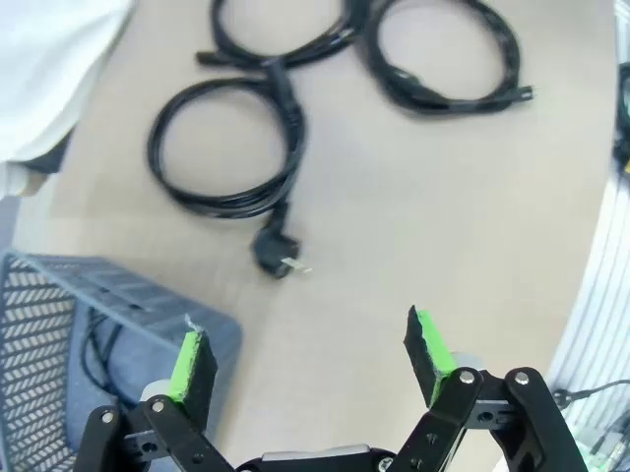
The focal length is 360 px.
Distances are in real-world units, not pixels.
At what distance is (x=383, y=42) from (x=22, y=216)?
0.489 metres

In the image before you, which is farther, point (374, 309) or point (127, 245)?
point (127, 245)

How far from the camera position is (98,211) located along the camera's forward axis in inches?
13.62

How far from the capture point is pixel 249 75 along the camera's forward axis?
326 millimetres

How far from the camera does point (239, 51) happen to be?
31.6 centimetres

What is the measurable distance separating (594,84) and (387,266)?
0.328m

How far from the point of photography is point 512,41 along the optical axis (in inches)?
11.15

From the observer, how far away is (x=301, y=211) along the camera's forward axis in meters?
0.324

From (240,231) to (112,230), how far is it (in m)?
0.150

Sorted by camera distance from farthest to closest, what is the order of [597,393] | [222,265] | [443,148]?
1. [597,393]
2. [222,265]
3. [443,148]

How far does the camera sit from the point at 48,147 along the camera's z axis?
0.350 meters

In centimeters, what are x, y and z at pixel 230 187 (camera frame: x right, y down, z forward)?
(-8.1, -5.1, 33.0)

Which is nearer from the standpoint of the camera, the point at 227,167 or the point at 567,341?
the point at 227,167

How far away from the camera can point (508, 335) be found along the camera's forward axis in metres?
0.307

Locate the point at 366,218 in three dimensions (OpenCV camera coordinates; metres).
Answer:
(0.046, -0.020, 0.319)

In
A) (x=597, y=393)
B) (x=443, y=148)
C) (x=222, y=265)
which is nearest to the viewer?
(x=443, y=148)

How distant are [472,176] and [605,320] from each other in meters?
0.388

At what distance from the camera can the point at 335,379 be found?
32.2cm

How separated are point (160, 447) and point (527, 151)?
1.200 ft

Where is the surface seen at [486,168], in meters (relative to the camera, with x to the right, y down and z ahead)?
(0.162, -0.069, 0.307)

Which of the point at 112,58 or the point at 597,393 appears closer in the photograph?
the point at 112,58

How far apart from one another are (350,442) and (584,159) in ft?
1.258

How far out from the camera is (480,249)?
1.013 feet
